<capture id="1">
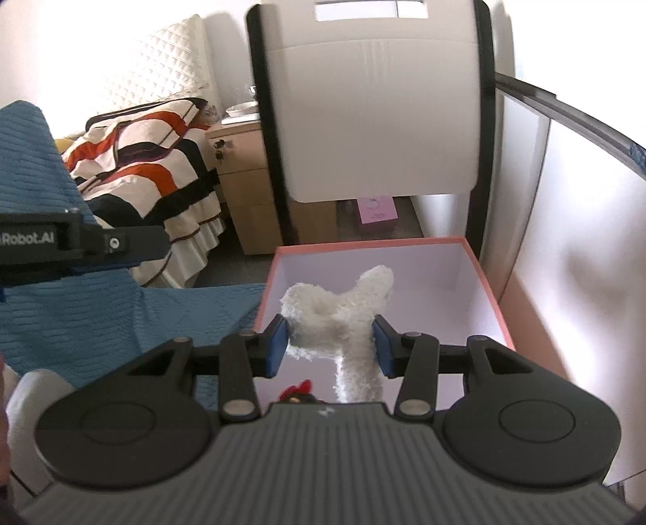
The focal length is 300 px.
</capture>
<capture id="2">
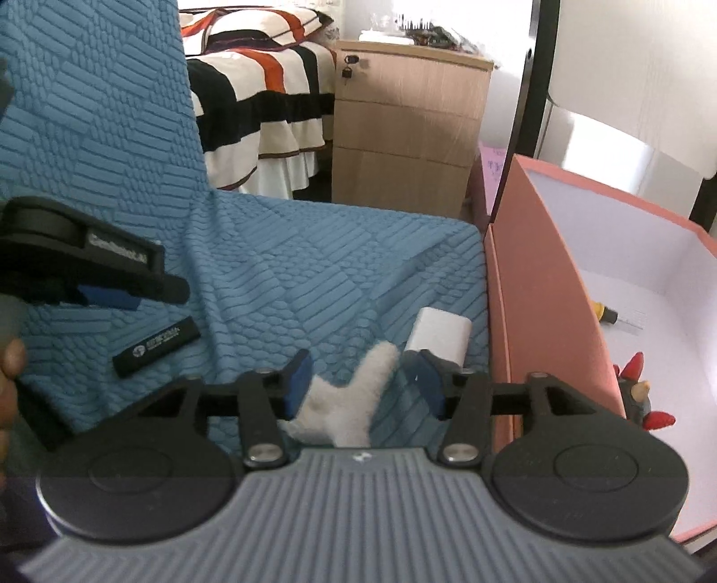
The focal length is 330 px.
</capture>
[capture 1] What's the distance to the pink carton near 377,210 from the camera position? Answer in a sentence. The pink carton near 377,210 has a depth from the camera of 1259 mm.
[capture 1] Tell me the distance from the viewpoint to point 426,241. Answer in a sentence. Point 426,241 has a depth from the camera of 456 mm.
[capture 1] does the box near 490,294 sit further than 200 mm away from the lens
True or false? true
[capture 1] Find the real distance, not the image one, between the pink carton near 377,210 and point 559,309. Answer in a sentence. Measured in 3D, the distance from the pink carton near 377,210 to point 559,309 is 1014 mm.
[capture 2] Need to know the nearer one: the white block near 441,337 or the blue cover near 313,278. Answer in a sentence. From the camera's viewpoint, the closer of the white block near 441,337 and the blue cover near 313,278 is the white block.
